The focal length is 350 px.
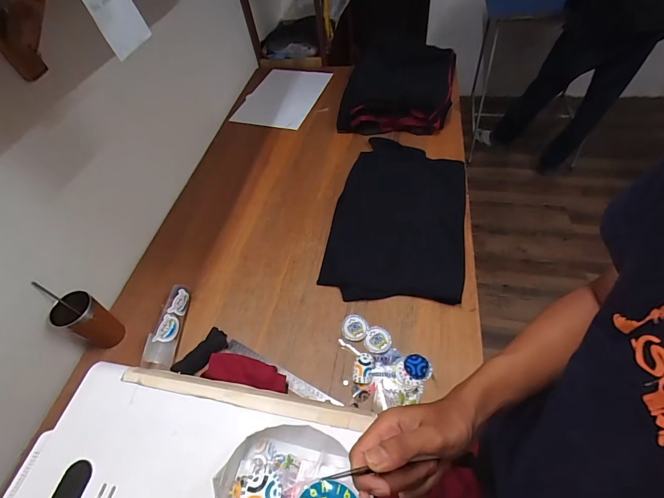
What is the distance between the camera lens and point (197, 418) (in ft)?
1.767

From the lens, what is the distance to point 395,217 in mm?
994

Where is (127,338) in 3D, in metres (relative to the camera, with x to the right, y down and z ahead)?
(-0.490, 0.213, 0.826)

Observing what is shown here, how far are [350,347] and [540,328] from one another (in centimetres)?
43.1

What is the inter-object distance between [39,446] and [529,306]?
68.55 inches

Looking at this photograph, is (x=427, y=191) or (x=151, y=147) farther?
(x=151, y=147)

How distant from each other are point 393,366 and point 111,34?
2.412ft

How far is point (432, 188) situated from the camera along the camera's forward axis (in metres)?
1.015

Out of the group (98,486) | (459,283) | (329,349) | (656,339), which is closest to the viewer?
(656,339)

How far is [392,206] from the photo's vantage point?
3.316ft

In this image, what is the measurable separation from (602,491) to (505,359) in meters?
0.128

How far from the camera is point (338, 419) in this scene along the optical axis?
20.77 inches

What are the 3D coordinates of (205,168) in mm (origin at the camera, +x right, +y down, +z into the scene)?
(-410, -260, 1118)

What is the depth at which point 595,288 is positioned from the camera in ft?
1.345

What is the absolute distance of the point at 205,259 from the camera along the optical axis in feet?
3.032

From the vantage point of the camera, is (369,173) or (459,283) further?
(369,173)

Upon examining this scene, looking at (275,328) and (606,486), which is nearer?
(606,486)

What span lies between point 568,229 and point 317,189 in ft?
5.123

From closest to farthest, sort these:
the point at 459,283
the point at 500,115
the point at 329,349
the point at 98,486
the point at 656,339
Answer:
1. the point at 656,339
2. the point at 98,486
3. the point at 329,349
4. the point at 459,283
5. the point at 500,115

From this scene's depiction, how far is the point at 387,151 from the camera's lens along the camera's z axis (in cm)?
109.0

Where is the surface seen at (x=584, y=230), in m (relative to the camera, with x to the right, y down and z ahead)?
(1.357, -0.098, 1.854)

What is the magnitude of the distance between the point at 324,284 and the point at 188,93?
0.998 m

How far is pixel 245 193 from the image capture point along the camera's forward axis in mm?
1059
